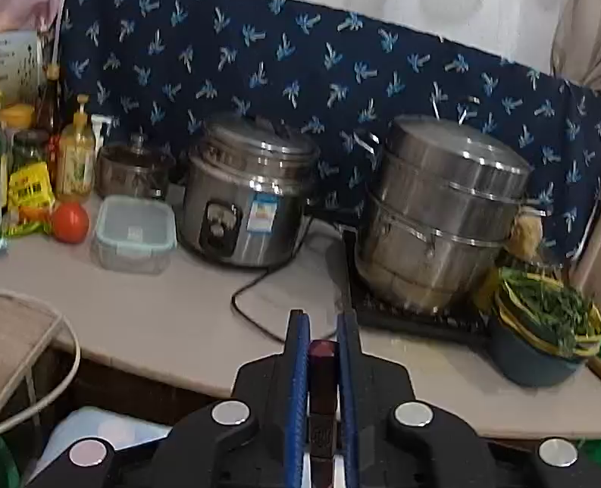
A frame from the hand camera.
the spot at 7,17 depth estimate (m) = 0.79
the spot at 159,30 vs the spot at 374,370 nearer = spot at 374,370
camera-to-spot at 212,96 distance (m) = 1.04
